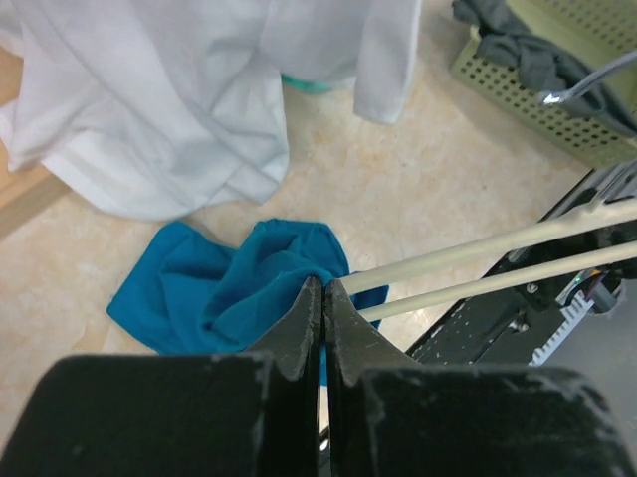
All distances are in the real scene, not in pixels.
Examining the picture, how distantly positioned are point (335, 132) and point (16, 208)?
0.366 metres

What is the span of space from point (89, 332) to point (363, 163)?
377 millimetres

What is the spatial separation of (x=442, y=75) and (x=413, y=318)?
1.138ft

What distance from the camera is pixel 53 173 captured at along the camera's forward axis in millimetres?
389

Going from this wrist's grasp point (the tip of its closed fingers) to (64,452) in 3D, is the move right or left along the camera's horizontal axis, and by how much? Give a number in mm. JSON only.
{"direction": "left", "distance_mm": 21}

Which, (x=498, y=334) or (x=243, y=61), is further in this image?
(x=498, y=334)

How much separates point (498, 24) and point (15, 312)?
0.640 meters

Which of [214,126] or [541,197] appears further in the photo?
[541,197]

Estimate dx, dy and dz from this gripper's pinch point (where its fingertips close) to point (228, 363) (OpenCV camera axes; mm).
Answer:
(-9, -8, -115)

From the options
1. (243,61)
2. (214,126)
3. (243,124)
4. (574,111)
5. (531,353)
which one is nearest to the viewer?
(243,61)

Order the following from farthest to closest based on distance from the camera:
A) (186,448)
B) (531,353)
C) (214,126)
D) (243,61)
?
1. (531,353)
2. (214,126)
3. (243,61)
4. (186,448)

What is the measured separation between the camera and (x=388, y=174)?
20.17 inches

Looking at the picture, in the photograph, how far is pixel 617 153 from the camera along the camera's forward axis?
0.520 metres

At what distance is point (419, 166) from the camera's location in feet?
1.715

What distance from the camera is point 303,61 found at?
24.6cm

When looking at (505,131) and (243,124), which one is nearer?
(243,124)

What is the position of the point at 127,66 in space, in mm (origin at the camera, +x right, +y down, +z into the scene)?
(-177, -156, 347)

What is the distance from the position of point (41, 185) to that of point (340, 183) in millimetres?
328

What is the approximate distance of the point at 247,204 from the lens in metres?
0.471

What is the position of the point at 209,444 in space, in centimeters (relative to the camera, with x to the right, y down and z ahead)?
(-0.9, 1.6, 3.0)

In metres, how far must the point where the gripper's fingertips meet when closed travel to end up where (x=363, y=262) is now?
0.340

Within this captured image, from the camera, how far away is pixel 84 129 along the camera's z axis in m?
0.400

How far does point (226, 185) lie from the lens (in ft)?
1.466

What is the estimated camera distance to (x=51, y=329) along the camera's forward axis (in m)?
0.411

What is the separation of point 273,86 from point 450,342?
36.4 cm

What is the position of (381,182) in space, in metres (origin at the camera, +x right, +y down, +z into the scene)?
(0.076, -0.074, 0.508)

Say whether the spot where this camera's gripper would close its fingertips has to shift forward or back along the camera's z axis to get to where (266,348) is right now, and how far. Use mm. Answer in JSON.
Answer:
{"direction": "back", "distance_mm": 65}
